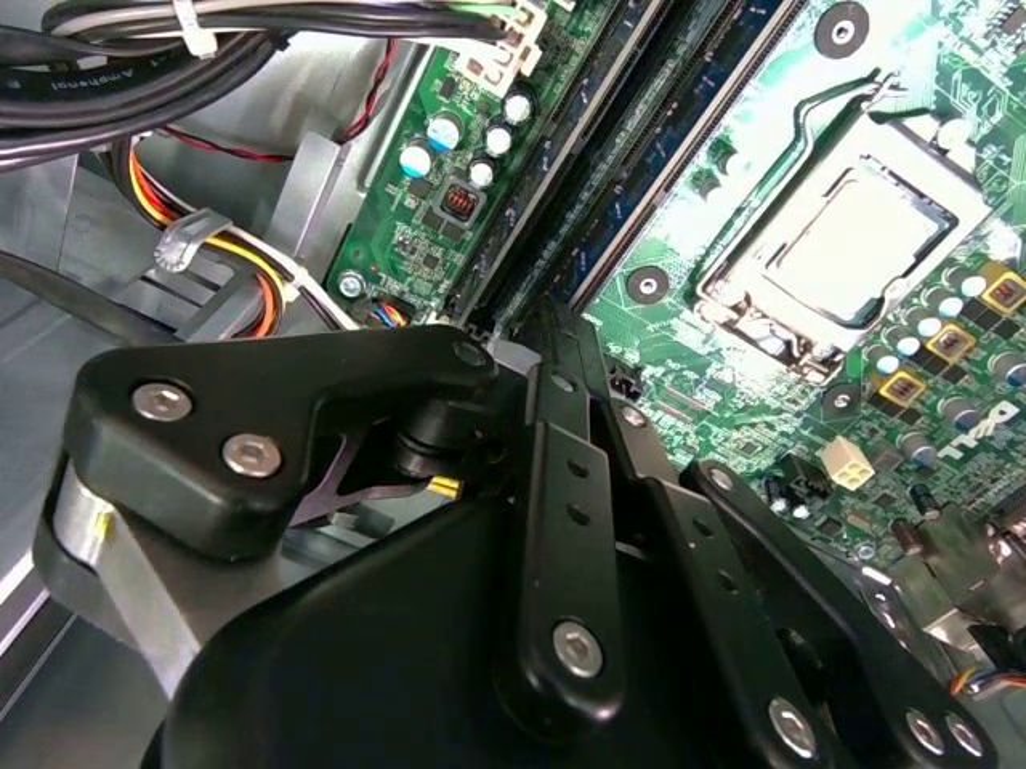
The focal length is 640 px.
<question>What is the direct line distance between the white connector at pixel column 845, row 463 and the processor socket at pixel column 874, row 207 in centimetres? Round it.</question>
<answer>~8cm</answer>
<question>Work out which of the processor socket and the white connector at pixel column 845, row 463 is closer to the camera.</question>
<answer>the processor socket</answer>
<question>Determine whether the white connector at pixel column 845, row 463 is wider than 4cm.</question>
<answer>no</answer>
